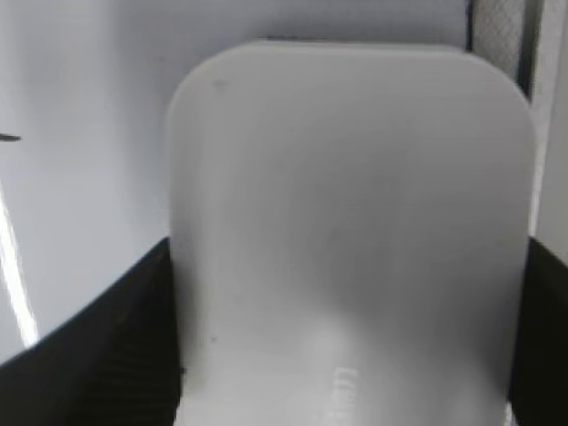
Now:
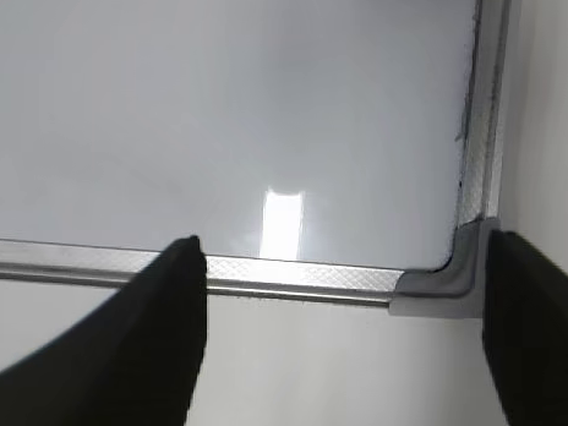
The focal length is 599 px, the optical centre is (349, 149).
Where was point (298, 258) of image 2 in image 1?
out of view
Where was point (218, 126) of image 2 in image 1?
out of view
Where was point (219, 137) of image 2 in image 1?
out of view
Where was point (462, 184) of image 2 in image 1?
out of view
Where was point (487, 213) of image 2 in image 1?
out of view
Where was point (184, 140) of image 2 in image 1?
out of view
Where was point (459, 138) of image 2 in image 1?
out of view
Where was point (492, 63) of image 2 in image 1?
out of view
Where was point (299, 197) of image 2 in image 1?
out of view
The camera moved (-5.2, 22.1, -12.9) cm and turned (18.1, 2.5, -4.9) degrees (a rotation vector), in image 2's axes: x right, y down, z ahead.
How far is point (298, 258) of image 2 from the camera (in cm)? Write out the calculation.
Match in image 1: out of view, so can't triangulate
Estimated depth ≈ 27.9 cm
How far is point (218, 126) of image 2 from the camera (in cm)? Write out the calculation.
Match in image 1: out of view, so can't triangulate
Estimated depth ≈ 27.4 cm
